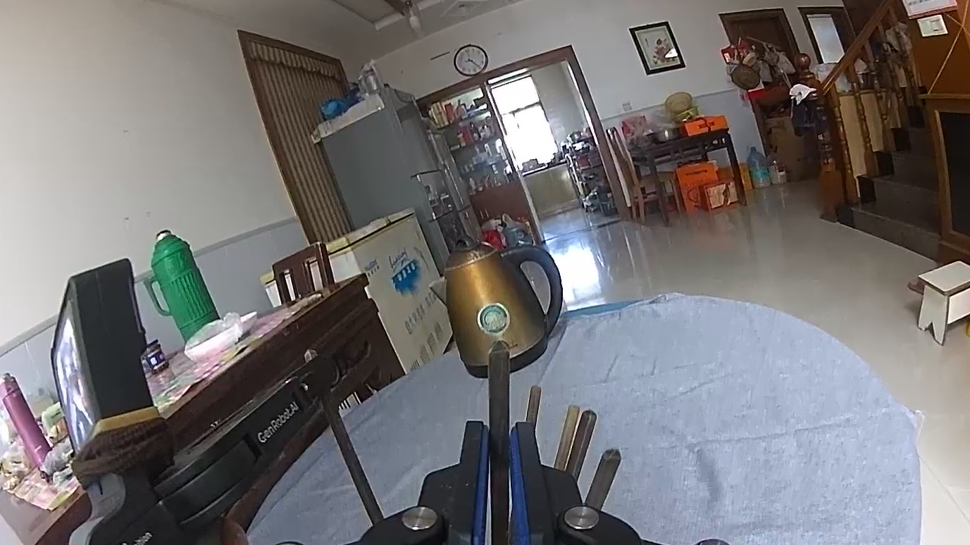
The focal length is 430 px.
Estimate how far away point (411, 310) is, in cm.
232.5
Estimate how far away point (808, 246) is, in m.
2.20
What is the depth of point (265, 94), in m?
2.38
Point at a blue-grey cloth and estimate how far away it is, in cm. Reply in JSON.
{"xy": [754, 431], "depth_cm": 39.1}
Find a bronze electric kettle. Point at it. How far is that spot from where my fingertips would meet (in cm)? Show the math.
Where the fingertips would meet: pixel (497, 439), depth ~ 12.9 cm
Bronze electric kettle: pixel (492, 301), depth ~ 71.8 cm
Forward = object depth - fingertip depth = 71.8 - 12.9 = 58.9 cm
Right of the fingertips ~ -0.4 cm
Down from the fingertips ~ -6.6 cm
Total distance = sqrt(forward**2 + right**2 + down**2) = sqrt(58.9**2 + (-0.4)**2 + (-6.6)**2) = 59.3 cm
